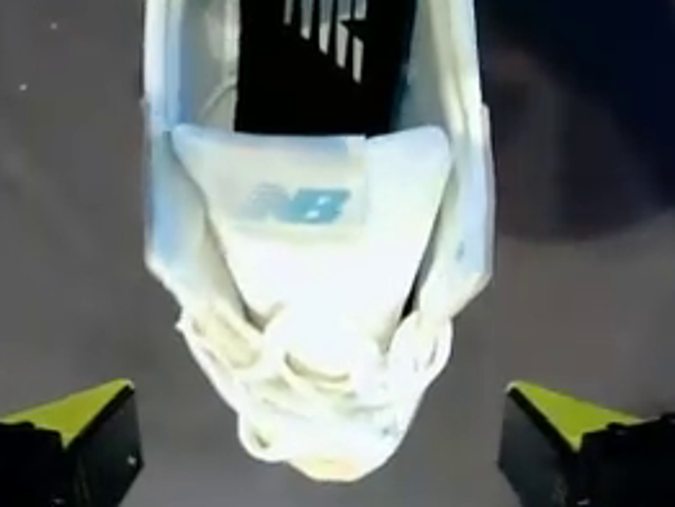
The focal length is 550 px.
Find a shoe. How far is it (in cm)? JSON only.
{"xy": [318, 160], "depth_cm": 12.6}
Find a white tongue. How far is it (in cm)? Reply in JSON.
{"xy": [323, 222], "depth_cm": 13.2}
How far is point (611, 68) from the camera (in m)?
0.210
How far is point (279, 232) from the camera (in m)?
0.135
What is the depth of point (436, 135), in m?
0.127
